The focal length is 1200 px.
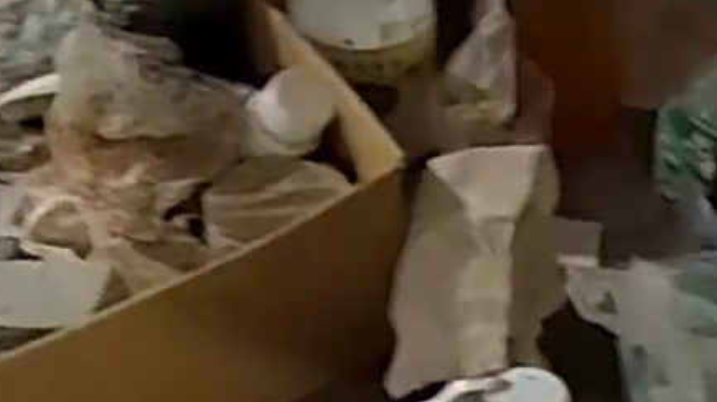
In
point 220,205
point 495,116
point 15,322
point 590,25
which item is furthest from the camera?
point 590,25

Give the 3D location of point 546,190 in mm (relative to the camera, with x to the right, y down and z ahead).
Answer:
(90, -5, 570)

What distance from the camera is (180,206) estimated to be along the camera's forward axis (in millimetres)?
566

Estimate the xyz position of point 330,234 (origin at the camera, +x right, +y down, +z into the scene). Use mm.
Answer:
(-12, 15, 531)

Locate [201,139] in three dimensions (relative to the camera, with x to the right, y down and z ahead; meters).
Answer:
(-0.075, -0.030, 0.585)

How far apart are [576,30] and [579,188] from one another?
91mm

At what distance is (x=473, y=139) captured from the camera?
652 mm

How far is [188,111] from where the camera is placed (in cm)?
58.0

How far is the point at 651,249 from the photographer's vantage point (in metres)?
0.663

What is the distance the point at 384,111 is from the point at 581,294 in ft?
0.678

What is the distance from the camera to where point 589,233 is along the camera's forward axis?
65.5 centimetres

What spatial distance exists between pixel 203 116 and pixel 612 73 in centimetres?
24.6

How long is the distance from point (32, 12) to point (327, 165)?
0.582 ft

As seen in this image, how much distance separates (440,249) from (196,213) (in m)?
0.116

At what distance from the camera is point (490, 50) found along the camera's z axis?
2.064 ft

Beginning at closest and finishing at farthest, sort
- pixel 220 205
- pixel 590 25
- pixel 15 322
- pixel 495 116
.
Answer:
pixel 15 322 → pixel 220 205 → pixel 495 116 → pixel 590 25

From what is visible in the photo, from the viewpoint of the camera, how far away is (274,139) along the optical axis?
0.578m

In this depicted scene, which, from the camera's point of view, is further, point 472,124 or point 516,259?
point 472,124

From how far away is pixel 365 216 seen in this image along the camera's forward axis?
0.537 metres

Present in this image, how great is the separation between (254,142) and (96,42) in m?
0.086

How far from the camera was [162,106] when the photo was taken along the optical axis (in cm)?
57.2

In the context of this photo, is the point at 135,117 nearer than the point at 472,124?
Yes
